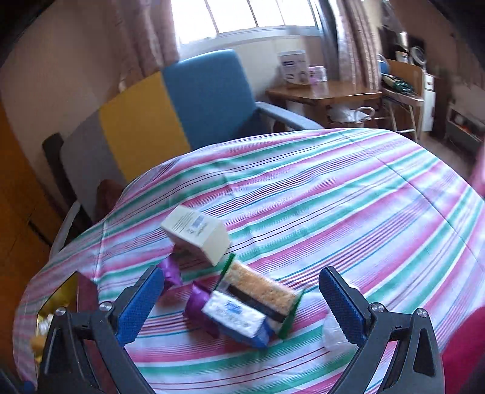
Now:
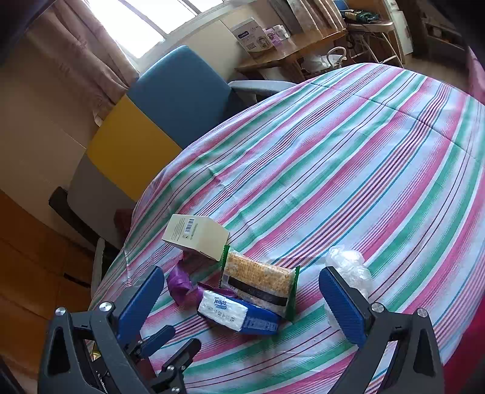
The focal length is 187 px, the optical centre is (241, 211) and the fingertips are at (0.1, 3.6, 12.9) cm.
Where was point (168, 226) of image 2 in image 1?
[170, 215]
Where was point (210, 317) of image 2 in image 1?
[218, 319]
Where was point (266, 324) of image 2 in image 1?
[265, 336]
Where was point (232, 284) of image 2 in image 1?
[232, 292]
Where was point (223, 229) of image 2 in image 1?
[227, 237]
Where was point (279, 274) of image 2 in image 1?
[285, 292]
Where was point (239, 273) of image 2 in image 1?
[241, 283]
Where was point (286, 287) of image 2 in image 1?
[288, 305]
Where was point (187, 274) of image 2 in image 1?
[178, 270]
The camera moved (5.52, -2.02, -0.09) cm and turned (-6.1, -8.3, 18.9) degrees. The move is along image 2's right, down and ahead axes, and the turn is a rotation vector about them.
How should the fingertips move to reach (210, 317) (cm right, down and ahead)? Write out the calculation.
In image 1: (218, 319)
Lens distortion: too large to triangulate
Depth ≈ 14.4 cm
Right of the camera ≈ -2.7 cm
Down from the camera ≈ 9.3 cm
From the fingertips = (right, down, depth) − fingertips = (-2.7, 9.3, 14.4) − (0.1, 3.6, 12.9) = (-2.8, 5.7, 1.5) cm
Is that point where the fingertips would close? no
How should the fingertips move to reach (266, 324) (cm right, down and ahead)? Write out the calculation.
In image 1: (265, 336)
Lens distortion: too large to triangulate
Depth ≈ 15.2 cm
Right of the camera ≈ 2.4 cm
Down from the camera ≈ 10.6 cm
From the fingertips = (right, down, depth) − fingertips = (2.4, 10.6, 15.2) − (0.1, 3.6, 12.9) = (2.3, 7.0, 2.3) cm
Is that point where the fingertips would close? no
